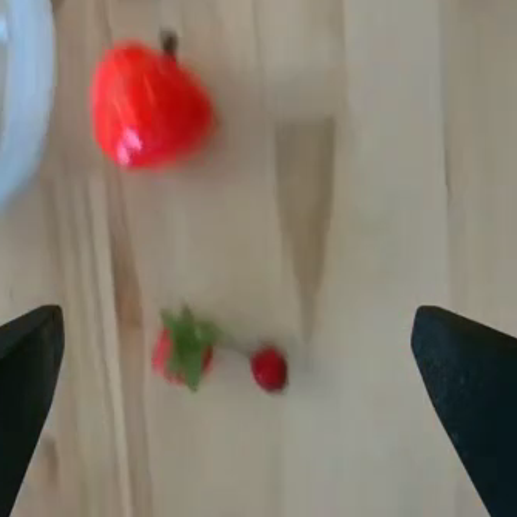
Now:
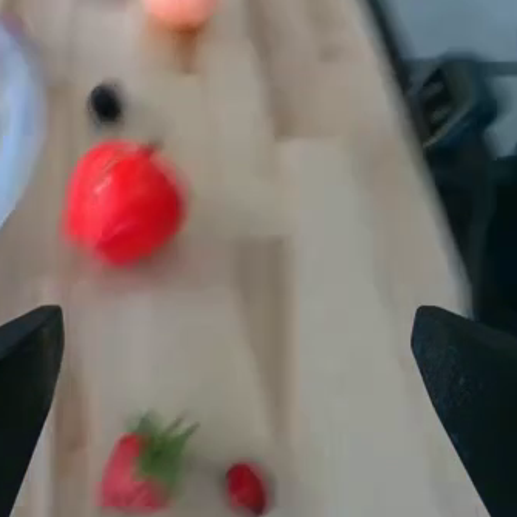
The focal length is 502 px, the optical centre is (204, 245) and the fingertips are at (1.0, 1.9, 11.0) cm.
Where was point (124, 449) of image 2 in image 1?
[163, 341]
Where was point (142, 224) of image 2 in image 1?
[167, 137]
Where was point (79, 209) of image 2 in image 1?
[103, 125]
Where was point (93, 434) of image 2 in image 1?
[145, 319]
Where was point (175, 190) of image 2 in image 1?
[198, 94]
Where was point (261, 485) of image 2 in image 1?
[281, 367]
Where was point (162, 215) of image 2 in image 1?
[188, 122]
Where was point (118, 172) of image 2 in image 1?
[131, 88]
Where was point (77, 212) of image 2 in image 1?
[103, 127]
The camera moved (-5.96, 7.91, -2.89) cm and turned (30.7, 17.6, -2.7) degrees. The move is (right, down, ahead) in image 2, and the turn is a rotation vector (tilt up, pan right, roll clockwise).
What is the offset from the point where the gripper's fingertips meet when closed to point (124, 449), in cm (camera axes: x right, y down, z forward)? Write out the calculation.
Same point in image 1: (163, 341)
Lens distortion: small
Corrected for the turn = (163, 341) rotated by (-30.7, -17.6, 2.7) degrees = (-64, 714)
Shift in y = 714 - 449 = 265 px
Pixels from centre = 714 - 245 = 469 px
Depth = (focal length × move down - pixels from centre × move ahead) / shift = (502 × 7.91 - 469 × (-2.89)) / 265 = (3970.82 - (-1355.41)) / 265 = 5326.23 / 265 = 20.1 cm
Right of the camera = (x - centre x) × depth / focal length = (124 - 204) × 20.1 / 502 = -3.2 cm
Down from the camera = (y - centre y) × depth / focal length = (449 - 245) × 20.1 / 502 = 8.2 cm
Offset = (right, down, depth) - fingertips = (-3.2, 8.2, 20.1) - (1.0, 1.9, 11.0) = (-4.2, 6.3, 9.1) cm
Is that point where the fingertips would close? no
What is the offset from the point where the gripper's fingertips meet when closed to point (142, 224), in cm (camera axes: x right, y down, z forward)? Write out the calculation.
Same point in image 1: (167, 137)
Lens distortion: small
Corrected for the turn = (167, 137) rotated by (-30.7, -17.6, 2.7) degrees = (-6, 412)
Shift in y = 412 - 224 = 188 px
Pixels from centre = 412 - 245 = 167 px
Depth = (focal length × move down - pixels from centre × move ahead) / shift = (502 × 7.91 - 167 × (-2.89)) / 188 = (3970.82 - (-482.63)) / 188 = 4453.45 / 188 = 23.7 cm
Right of the camera = (x - centre x) × depth / focal length = (142 - 204) × 23.7 / 502 = -2.9 cm
Down from the camera = (y - centre y) × depth / focal length = (224 - 245) × 23.7 / 502 = -1.0 cm
Offset = (right, down, depth) - fingertips = (-2.9, -1.0, 23.7) - (1.0, 1.9, 11.0) = (-3.9, -2.9, 12.7) cm
Is that point where the fingertips would close? no
